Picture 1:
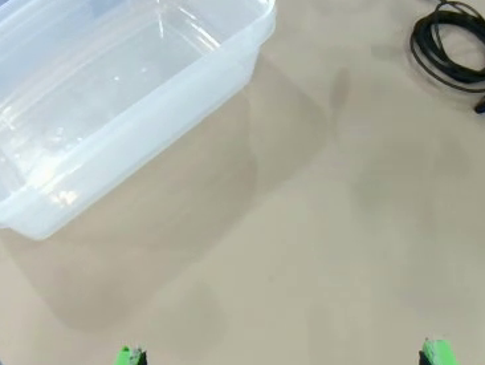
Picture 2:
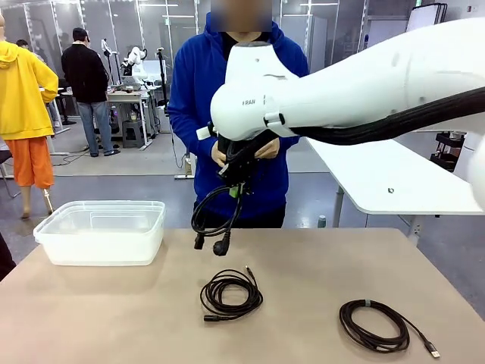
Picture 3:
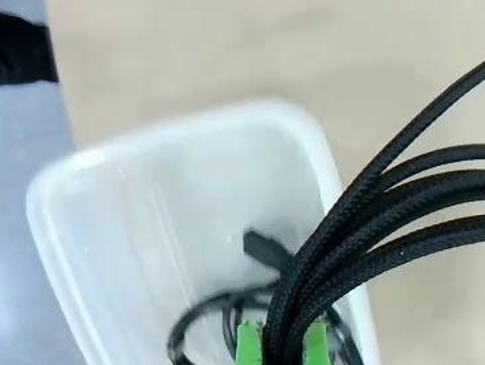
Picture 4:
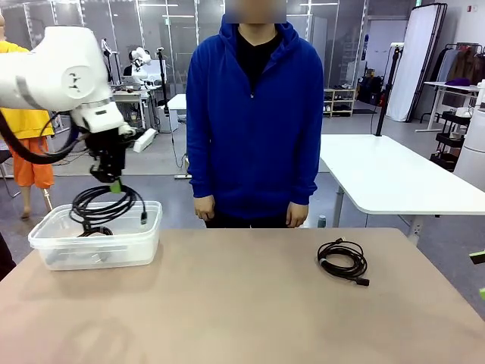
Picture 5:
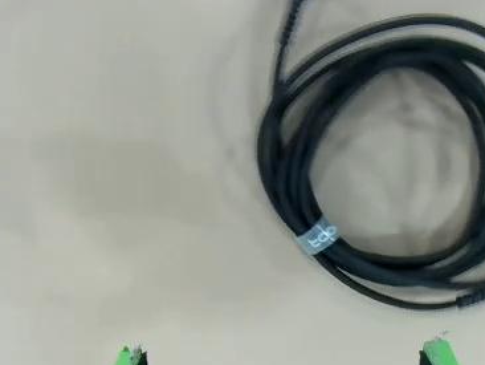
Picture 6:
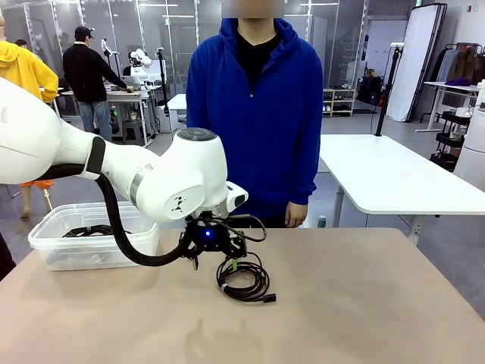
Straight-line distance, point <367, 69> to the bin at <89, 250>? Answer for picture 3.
254mm
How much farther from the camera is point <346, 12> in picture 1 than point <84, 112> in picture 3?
166mm
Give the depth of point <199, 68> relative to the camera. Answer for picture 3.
378mm
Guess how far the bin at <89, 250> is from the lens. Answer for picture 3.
358mm
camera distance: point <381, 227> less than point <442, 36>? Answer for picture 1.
Yes
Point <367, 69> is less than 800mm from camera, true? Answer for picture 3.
Yes
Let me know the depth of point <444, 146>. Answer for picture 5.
224mm
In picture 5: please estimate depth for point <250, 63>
225mm
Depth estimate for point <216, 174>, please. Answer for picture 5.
231mm
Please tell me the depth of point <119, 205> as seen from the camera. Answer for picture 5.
235mm
